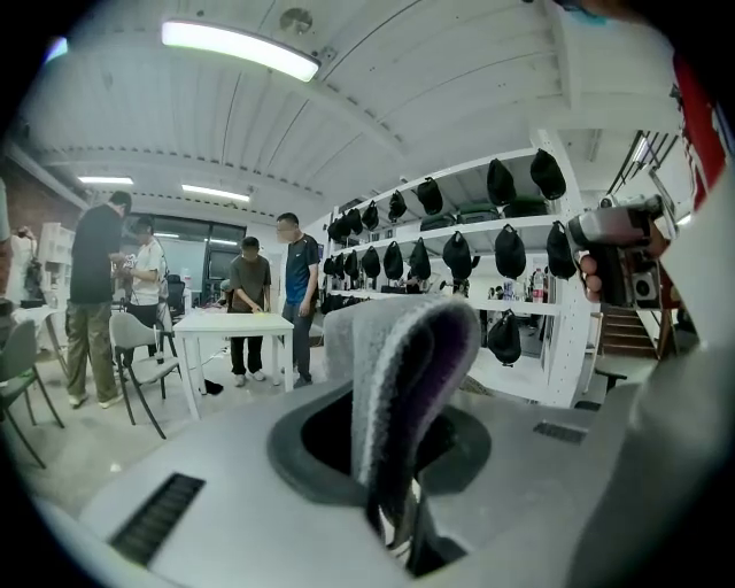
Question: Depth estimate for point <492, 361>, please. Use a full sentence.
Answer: The distance between the lens and point <492, 361> is 988 mm.

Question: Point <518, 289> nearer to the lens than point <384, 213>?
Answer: yes

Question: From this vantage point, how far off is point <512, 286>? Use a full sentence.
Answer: The camera sees point <512, 286> at a depth of 1040 mm.

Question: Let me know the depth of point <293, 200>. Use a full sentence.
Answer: Looking through the camera, point <293, 200> is about 3353 mm away.

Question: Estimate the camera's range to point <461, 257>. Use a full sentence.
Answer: The estimated depth of point <461, 257> from the camera is 846 mm.

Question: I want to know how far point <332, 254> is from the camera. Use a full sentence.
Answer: Along the camera's viewing axis, point <332, 254> is 1844 mm out.

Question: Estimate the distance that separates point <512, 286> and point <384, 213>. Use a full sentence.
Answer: The estimated distance from point <384, 213> to point <512, 286> is 1349 mm.

